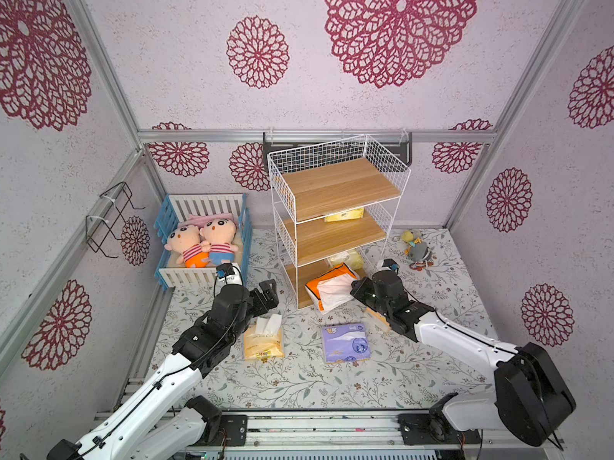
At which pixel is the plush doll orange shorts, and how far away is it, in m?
(186, 241), 1.020 m
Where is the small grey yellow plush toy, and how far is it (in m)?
(418, 251), 1.086 m
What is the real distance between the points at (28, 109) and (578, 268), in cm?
129.0
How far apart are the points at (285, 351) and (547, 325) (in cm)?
74.7
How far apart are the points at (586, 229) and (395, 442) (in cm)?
70.6
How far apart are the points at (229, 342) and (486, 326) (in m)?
0.860
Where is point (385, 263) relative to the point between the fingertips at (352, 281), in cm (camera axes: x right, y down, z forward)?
7.8, -5.9, -8.2
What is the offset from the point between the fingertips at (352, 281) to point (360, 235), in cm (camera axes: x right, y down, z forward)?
2.0, -14.1, -1.7
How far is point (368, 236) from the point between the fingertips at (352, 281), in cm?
14.7
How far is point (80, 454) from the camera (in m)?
0.396
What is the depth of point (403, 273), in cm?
108.8
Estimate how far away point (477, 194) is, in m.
1.098
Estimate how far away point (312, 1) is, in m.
0.705
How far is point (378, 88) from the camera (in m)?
0.861
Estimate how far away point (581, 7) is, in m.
0.685
